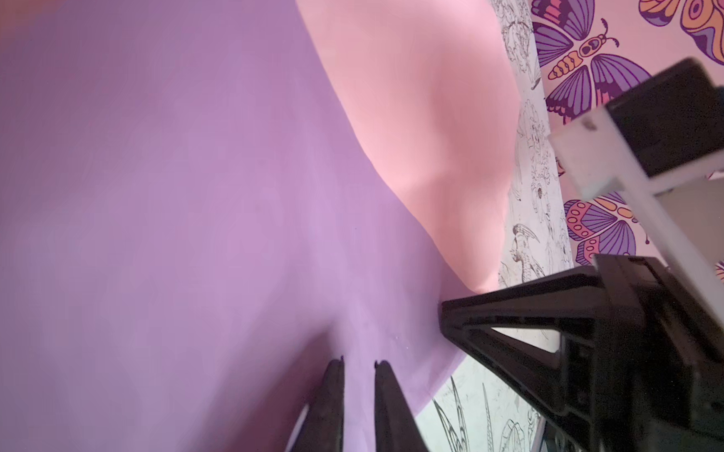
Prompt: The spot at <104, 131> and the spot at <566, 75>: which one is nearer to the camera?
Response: the spot at <104, 131>

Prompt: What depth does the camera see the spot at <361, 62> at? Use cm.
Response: 11.6 cm

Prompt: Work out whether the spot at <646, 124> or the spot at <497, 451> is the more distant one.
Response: the spot at <497, 451>

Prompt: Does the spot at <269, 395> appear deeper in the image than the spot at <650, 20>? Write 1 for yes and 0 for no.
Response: 0

